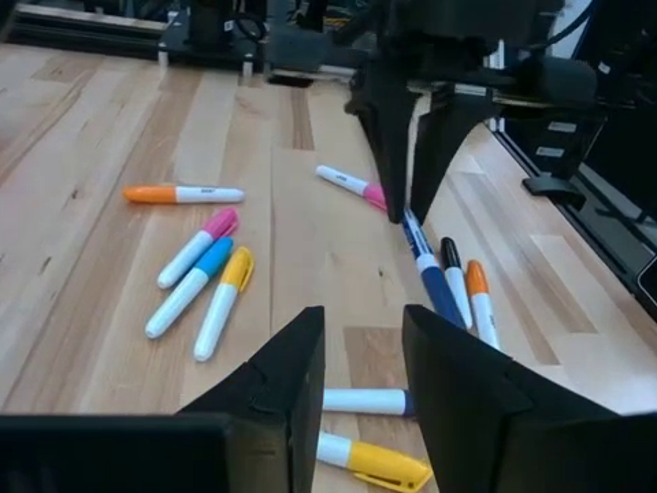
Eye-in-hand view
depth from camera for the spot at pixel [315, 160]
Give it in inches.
Roughly 16.8 inches.
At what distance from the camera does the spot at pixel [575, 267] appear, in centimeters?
Looks like 35.5 centimeters.
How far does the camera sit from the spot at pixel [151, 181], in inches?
About 14.0 inches from the camera.
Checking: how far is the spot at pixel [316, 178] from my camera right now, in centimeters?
Looks like 40.2 centimeters.
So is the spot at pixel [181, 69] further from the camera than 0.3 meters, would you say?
Yes
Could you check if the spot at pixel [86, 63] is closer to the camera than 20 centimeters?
No
